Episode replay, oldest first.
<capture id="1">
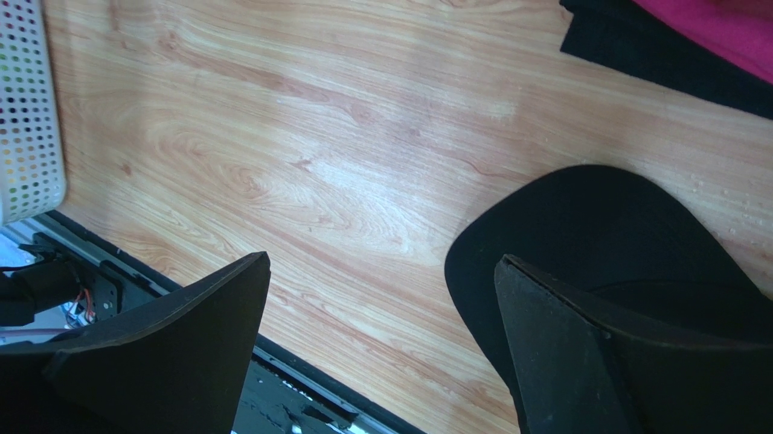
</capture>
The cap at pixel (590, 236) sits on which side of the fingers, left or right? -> right
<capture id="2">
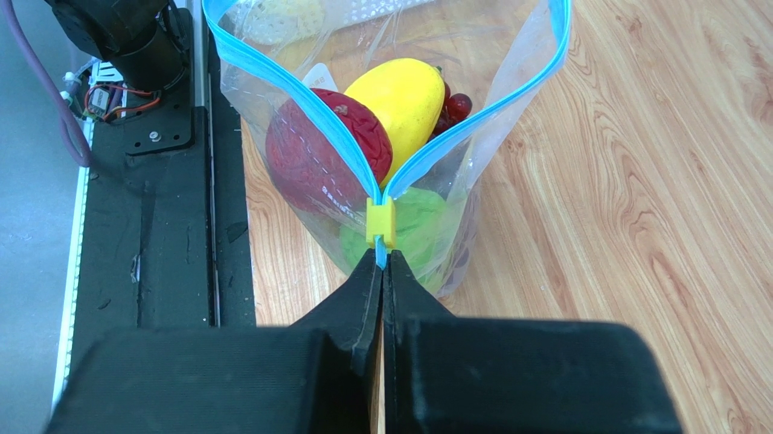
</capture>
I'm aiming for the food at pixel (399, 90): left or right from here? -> right
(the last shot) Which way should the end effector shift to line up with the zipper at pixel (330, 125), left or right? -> left
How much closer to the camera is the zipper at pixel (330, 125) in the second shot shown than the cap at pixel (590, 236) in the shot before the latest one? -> 10.8 centimeters
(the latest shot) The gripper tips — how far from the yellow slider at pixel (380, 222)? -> approximately 3.0 centimeters
